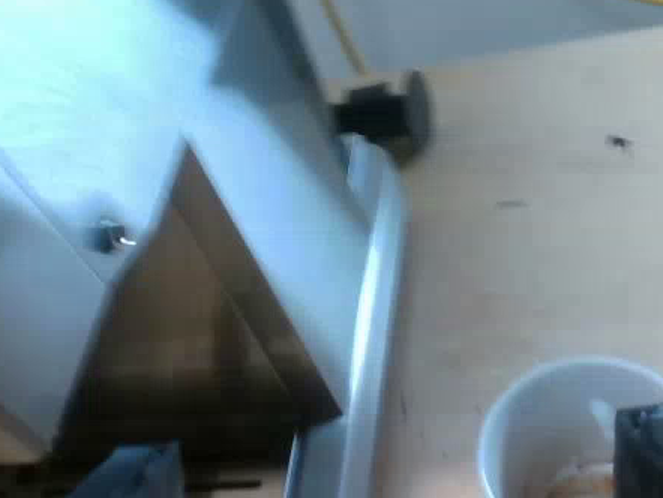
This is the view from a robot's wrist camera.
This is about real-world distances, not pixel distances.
Measured point to point, the spot at pixel x=371, y=407 and the spot at pixel x=582, y=69 are 29 centimeters apart.
Measured point to point, the spot at pixel x=198, y=341 and the spot at pixel x=534, y=74 are 33 centimeters apart.
Measured point to point, the spot at pixel x=168, y=161 and the spot at pixel x=402, y=464 are 23 centimeters apart.
The spot at pixel x=402, y=464 appears at a camera distance of 46 centimeters.
Of the spot at pixel x=371, y=407 and the spot at pixel x=534, y=74, the one with the larger depth is the spot at pixel x=534, y=74.
Of the spot at pixel x=582, y=69 and the spot at pixel x=198, y=341, the shallower in depth is the spot at pixel x=198, y=341.
Checking the spot at pixel x=168, y=161 against the spot at pixel x=527, y=273, the farther from the camera turns out to be the spot at pixel x=527, y=273.
